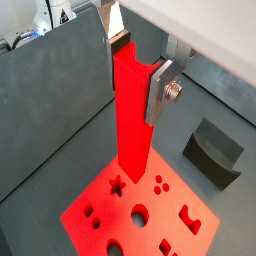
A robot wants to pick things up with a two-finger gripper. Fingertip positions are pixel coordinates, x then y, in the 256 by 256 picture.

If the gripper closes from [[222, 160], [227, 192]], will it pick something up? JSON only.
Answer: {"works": true}

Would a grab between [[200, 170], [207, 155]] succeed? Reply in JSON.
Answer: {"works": true}

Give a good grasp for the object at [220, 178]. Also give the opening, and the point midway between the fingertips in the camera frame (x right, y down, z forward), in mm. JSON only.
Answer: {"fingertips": [[180, 148], [208, 150]], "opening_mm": 71, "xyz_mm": [177, 38, 397]}

